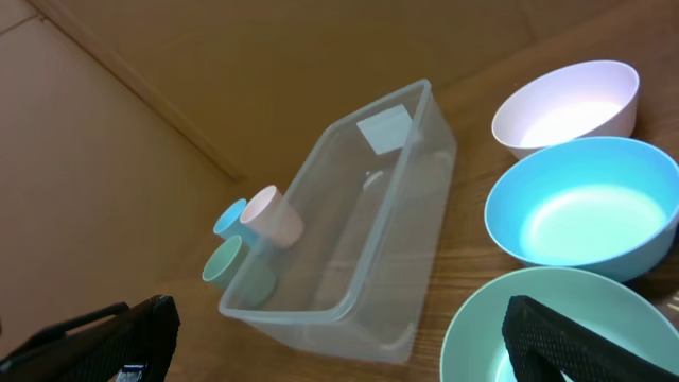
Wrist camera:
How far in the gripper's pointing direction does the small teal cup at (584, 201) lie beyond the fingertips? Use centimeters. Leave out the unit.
18.5
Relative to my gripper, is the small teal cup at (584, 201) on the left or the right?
right
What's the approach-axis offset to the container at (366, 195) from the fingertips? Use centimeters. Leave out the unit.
39.1
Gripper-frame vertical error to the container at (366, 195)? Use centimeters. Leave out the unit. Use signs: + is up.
-15.0
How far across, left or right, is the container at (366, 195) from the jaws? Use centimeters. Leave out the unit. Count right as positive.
+4.2
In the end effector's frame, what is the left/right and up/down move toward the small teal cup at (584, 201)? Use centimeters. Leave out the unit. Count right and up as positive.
[+20.6, -5.6]
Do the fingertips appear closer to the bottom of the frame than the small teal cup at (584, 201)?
yes
